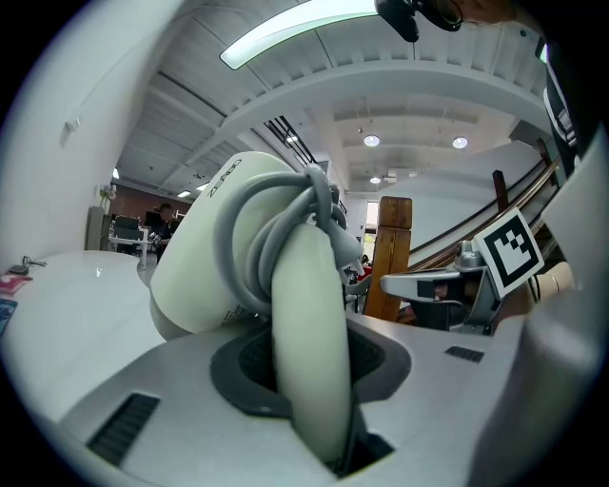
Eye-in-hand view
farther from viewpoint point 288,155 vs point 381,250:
Point 288,155
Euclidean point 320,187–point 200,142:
10 feet
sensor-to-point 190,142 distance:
6 feet
